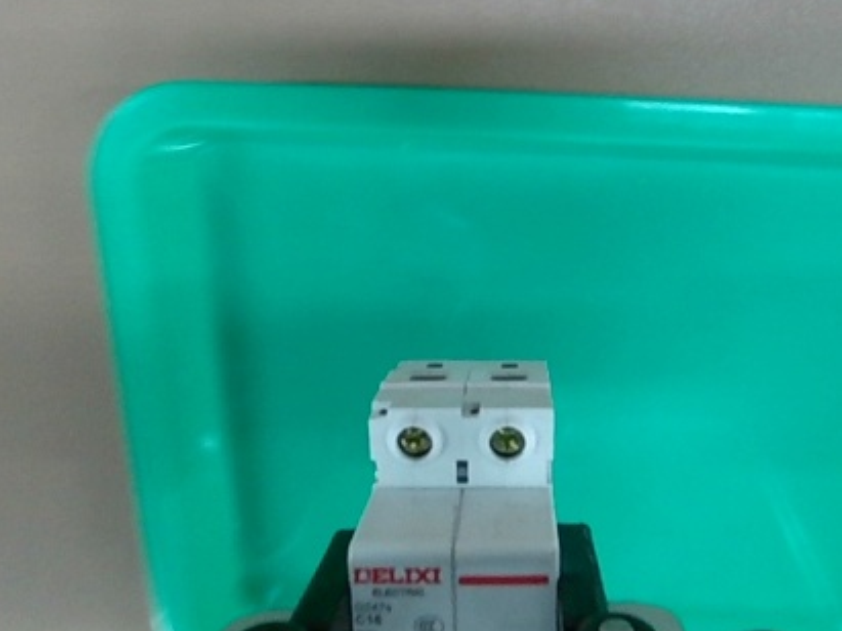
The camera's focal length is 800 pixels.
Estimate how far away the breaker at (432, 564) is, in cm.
13.8
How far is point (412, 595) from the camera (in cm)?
13.6
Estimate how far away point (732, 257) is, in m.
0.28
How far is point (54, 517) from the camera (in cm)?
34.1
